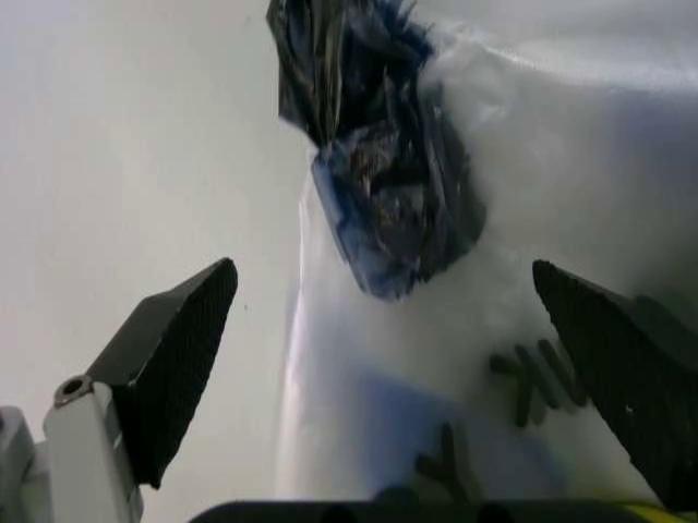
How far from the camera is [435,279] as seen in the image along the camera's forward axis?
6.59 inches

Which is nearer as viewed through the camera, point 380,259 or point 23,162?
point 380,259

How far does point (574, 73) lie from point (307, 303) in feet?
0.514

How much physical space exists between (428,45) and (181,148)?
0.161 m

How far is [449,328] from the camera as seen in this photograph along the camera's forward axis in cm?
16.8

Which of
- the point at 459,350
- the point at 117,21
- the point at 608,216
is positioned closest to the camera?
the point at 608,216

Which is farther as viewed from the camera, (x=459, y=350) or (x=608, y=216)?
(x=459, y=350)

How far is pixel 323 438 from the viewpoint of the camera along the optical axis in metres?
0.238

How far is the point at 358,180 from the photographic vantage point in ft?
0.469

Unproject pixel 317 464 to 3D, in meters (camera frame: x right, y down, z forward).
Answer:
(-0.020, 0.103, 0.245)

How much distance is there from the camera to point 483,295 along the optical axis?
0.526 feet

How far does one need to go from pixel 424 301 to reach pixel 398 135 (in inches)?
2.45

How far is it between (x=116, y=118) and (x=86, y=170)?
0.047 meters

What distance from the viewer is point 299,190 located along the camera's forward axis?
0.202 m

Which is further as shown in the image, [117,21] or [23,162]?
[23,162]

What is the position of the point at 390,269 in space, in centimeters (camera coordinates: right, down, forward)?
(1.8, 0.1, 14.7)

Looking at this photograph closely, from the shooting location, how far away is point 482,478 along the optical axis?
0.553 feet

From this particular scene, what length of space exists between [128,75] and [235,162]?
0.088m

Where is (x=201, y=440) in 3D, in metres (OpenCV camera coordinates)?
(-0.116, 0.105, 0.282)

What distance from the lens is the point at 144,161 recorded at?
23.7 cm

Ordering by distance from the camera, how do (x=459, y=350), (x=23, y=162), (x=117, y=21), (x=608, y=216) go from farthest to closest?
(x=23, y=162), (x=117, y=21), (x=459, y=350), (x=608, y=216)

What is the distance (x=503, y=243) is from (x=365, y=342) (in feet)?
0.235

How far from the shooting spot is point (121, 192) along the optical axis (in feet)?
0.825
